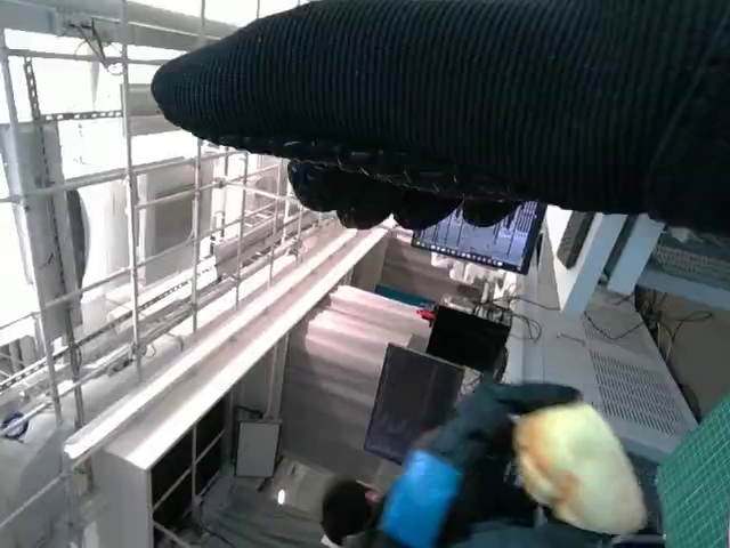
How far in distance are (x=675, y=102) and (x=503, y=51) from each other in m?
0.021

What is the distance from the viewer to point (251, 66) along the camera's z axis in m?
0.071

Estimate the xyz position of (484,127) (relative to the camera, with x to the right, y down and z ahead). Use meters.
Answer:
(0.017, -0.020, 0.063)

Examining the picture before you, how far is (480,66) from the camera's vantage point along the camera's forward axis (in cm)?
6.1

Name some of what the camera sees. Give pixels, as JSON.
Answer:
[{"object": "roll", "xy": [576, 468]}, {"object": "person", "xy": [342, 515]}]

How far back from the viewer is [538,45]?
0.058 m

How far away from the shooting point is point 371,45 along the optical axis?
6.4 cm

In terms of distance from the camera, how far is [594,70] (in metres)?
0.056

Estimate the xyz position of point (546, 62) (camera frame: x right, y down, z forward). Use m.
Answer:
(0.023, -0.027, 0.058)

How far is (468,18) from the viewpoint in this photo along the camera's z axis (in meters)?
0.061

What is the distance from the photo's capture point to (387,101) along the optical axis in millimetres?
65

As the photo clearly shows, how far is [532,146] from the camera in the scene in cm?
6.2
